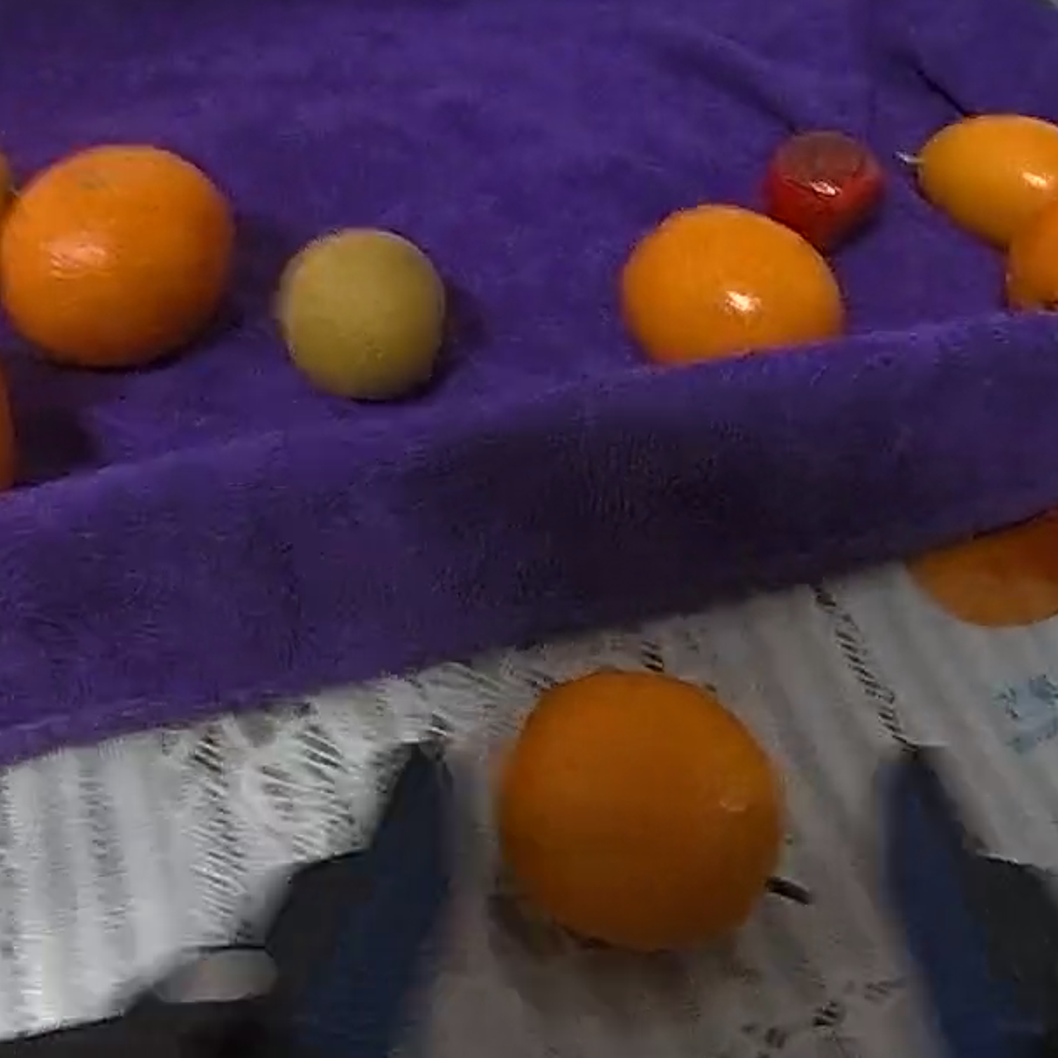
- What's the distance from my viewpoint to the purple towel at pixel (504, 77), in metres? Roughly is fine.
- Close to 0.25 metres.
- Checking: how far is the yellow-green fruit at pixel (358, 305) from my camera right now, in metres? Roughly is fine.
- About 0.16 metres.
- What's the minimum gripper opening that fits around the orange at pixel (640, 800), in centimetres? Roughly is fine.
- It measures about 3 centimetres.
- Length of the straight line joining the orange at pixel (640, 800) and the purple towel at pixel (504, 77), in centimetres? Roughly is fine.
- Estimated: 19 centimetres.
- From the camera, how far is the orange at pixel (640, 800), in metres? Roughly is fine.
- The depth is 0.11 metres.
